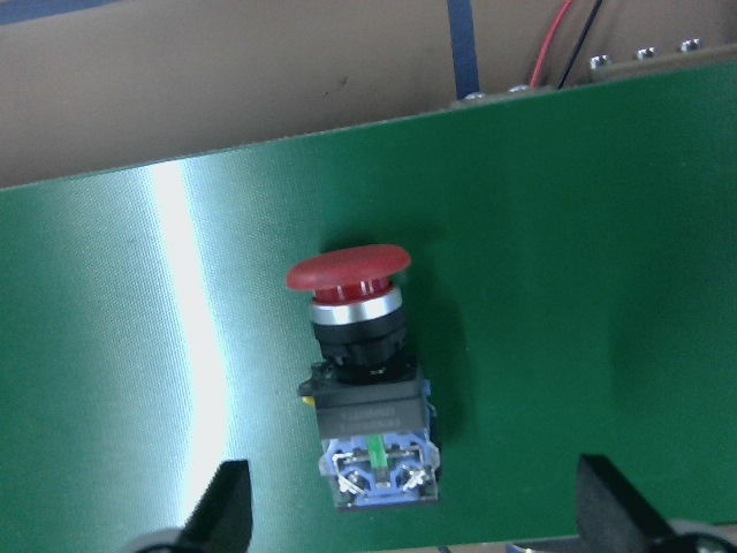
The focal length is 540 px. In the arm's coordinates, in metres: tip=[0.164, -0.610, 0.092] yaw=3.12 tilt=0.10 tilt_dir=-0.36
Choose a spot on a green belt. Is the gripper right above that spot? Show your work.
Green belt: pixel (576, 229)
Going straight down, the gripper lands at: (411, 457)
Error right in the image ≈ 0.055 m
Error up in the image ≈ 0.070 m
Image right, in the arm's axes = (cos(yaw), sin(yaw)) = (cos(3.12), sin(3.12)) = (-1.000, 0.022)
Image up, in the arm's axes = (-sin(yaw), cos(yaw)) = (-0.022, -1.000)
Move = error right × image right + error up × image up = 0.055 × (-1.000, 0.022) + 0.070 × (-0.022, -1.000) = (-0.057, -0.069) m
Target = tip + move = (0.164, -0.610) + (-0.057, -0.069) = (0.107, -0.679) m
Length of the move = √((-0.057)² + (-0.069)²) = 0.089 m
Lined up (within 0.02 m)? 0.089 ≥ 0.02, so no
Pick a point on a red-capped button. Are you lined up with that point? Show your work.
Red-capped button: pixel (363, 387)
Going straight down, the gripper lands at: (411, 457)
Error right in the image ≈ -0.014 m
Error up in the image ≈ 0.023 m
Image right, in the arm's axes = (cos(yaw), sin(yaw)) = (cos(3.12), sin(3.12)) = (-1.000, 0.022)
Image up, in the arm's axes = (-sin(yaw), cos(yaw)) = (-0.022, -1.000)
Move = error right × image right + error up × image up = -0.014 × (-1.000, 0.022) + 0.023 × (-0.022, -1.000) = (0.013, -0.023) m
Target = tip + move = (0.164, -0.610) + (0.013, -0.023) = (0.177, -0.633) m
Length of the move = √(0.013² + (-0.023)²) = 0.026 m
Lined up (within 0.02 m)? 0.026 ≥ 0.02, so no
